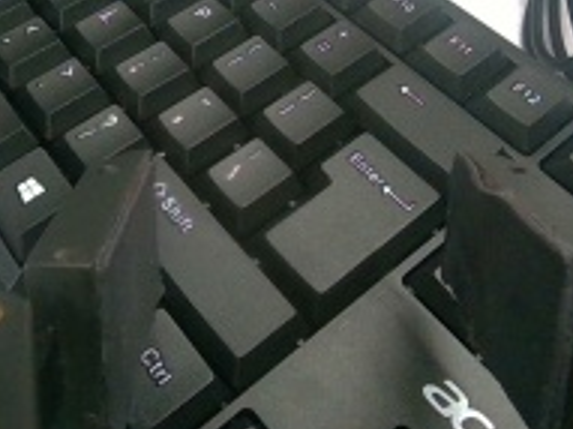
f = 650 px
distance camera to point (469, 217) (mm): 93
point (508, 310) vs point (337, 199) closest: point (508, 310)
point (508, 310) to point (310, 385) dist (mm): 46
